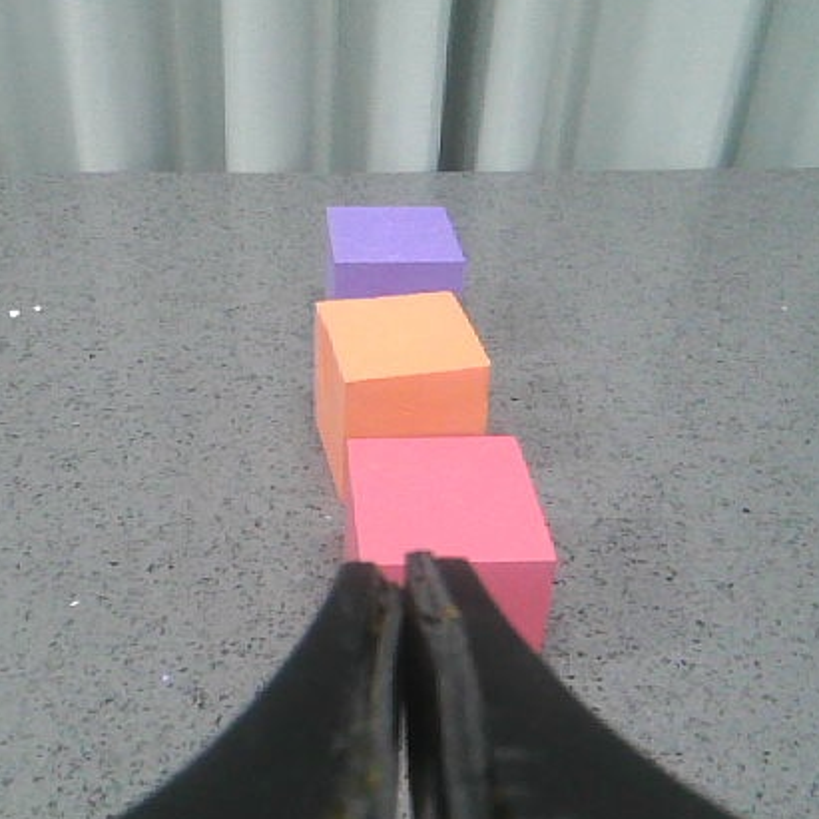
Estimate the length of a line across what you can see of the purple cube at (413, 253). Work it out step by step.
Physical size ≈ 6.1 cm
Edges: (329, 253), (461, 253)
Size in pixels = 461 − 329 = 132 px
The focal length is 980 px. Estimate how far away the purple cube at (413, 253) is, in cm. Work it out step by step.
Distance = focal length × physical size / size in pixels = 980 × 6.1 / 132 = 45.3 cm
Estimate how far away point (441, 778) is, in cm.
7.6
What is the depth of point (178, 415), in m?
0.439
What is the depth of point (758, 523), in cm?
40.8
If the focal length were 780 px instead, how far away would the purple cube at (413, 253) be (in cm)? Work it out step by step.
Distance = focal length × physical size / size in pixels = 780 × 6.1 / 132 = 36.0 cm
